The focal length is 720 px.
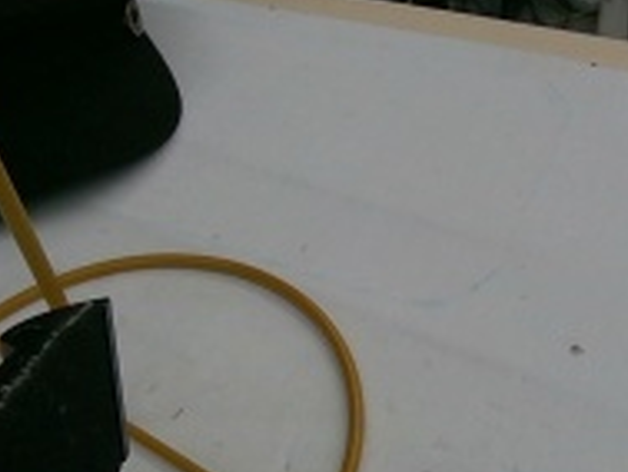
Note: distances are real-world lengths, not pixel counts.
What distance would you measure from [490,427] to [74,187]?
0.215 meters

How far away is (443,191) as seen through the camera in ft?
1.025

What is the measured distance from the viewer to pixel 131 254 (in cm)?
29.8

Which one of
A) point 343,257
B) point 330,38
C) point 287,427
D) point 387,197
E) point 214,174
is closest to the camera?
point 287,427

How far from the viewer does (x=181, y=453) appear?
0.224 m

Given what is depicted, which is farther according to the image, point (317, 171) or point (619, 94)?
point (619, 94)

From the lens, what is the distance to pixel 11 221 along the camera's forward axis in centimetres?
17.5

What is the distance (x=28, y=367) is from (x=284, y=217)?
0.765ft

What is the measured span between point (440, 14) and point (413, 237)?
22.0 centimetres

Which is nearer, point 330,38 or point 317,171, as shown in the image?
point 317,171

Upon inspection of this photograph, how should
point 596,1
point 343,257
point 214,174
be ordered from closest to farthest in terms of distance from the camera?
1. point 343,257
2. point 214,174
3. point 596,1

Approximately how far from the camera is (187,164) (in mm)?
342

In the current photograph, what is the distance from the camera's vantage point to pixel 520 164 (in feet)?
1.060

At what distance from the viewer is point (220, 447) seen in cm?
22.4

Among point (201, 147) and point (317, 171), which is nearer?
point (317, 171)

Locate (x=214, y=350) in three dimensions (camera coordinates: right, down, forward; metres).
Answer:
(-0.035, 0.041, 0.254)

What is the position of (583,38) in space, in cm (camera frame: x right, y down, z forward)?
(15.8, -11.6, 42.6)

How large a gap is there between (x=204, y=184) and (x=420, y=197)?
0.096 metres

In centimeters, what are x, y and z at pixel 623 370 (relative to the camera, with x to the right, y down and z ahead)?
(10.4, 4.5, 23.5)

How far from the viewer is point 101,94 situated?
1.125ft

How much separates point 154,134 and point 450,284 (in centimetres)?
16.1

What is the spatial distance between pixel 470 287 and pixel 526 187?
0.221ft

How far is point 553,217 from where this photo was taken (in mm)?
295
